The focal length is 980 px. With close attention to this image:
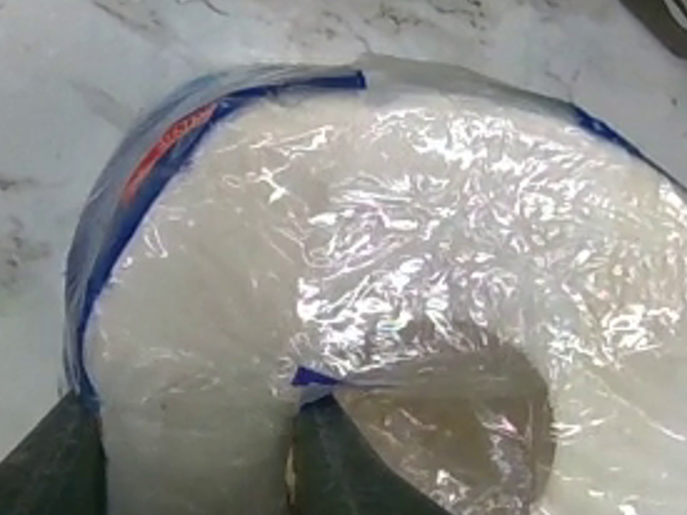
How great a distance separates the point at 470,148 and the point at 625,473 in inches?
2.14

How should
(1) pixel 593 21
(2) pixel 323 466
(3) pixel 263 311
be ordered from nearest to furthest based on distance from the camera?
(2) pixel 323 466, (3) pixel 263 311, (1) pixel 593 21

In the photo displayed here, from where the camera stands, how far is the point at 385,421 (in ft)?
0.458

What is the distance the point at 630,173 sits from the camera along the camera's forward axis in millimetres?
142

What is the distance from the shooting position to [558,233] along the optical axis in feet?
0.462

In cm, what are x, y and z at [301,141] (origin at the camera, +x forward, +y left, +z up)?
(13.0, 0.6, 1.5)

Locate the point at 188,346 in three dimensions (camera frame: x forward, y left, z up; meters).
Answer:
(0.130, 0.021, -0.012)

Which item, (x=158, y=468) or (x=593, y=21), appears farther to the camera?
(x=593, y=21)

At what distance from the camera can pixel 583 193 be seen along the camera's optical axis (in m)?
0.141

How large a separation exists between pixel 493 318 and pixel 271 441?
0.116 ft

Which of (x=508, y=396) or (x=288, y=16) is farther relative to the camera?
(x=288, y=16)

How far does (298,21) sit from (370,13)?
0.060 ft

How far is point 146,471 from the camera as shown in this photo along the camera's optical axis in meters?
0.131

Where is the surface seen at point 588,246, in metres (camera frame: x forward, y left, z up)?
(0.142, -0.034, 0.002)

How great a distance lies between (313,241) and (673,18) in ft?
0.497

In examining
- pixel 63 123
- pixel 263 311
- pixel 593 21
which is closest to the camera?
pixel 263 311

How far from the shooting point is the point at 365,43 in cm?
24.3

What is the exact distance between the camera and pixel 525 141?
0.138 m

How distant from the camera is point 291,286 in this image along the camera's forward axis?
132 mm

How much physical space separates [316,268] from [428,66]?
0.123 feet

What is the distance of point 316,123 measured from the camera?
5.12 inches

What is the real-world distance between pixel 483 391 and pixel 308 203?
0.038 m
